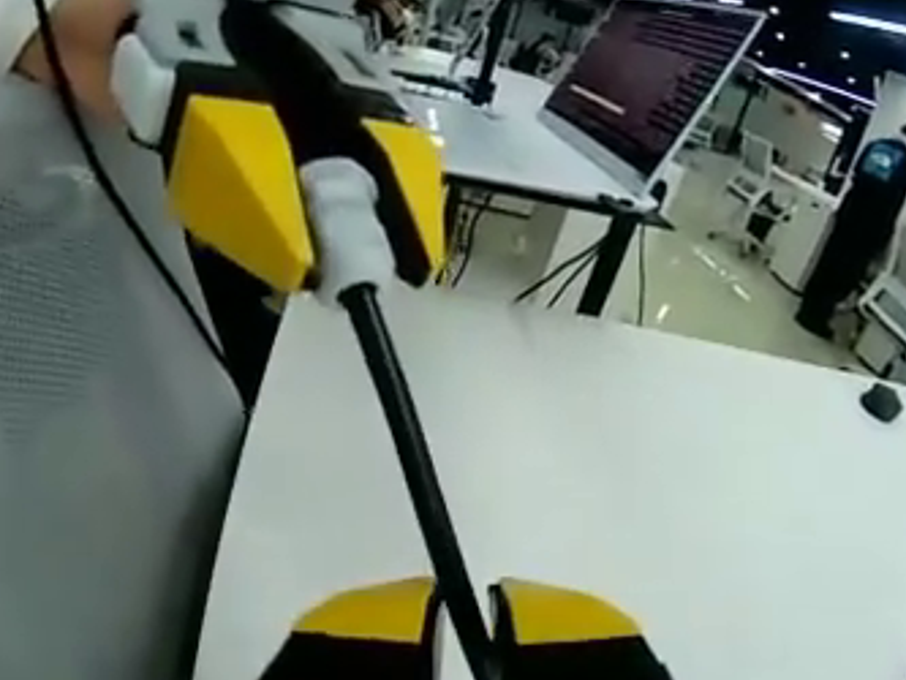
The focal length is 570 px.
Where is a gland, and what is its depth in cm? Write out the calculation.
Location: (344, 221)
Opposite edges: (313, 233), (380, 223)
Size in pixels = √((380 − 313)² + (233 − 223)²) = 68 px
Physical size ≈ 1.5 cm
Distance = focal length × physical size ÷ size in pixels = 570 × 1.5 ÷ 68 = 12.6 cm
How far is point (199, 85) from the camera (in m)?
0.116
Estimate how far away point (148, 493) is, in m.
0.253
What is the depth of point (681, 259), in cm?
368.0
